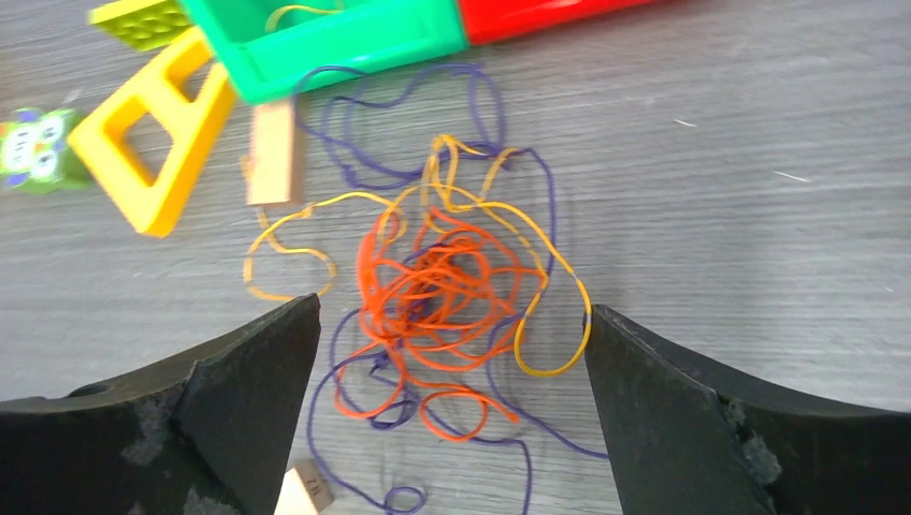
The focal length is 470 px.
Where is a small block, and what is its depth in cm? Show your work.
Position in the image: (271, 150)
Edge pixels: (249, 153), (303, 151)
Apparent span = sqrt((303 - 249)^2 + (153 - 151)^2) = 54 px
True span: about 2.9 cm
Distance = focal length * true span / apparent span = 470 * 2.9 / 54 = 25.2 cm
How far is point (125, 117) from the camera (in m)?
0.29
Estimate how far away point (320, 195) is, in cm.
25.2
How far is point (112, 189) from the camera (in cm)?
27.5
